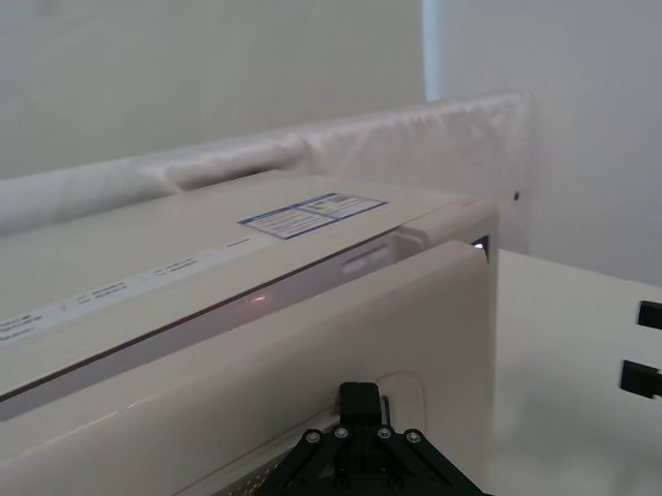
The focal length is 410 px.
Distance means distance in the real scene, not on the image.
Pixel (55, 166) and pixel (303, 298) are 40.2 cm apart.
Seen from the camera, pixel (63, 35) lies at a depth of 44.0 cm.
The distance between the lens and pixel (98, 64) is 46.6 cm.
Measured from the camera, pixel (459, 123) is 73.4 cm away.
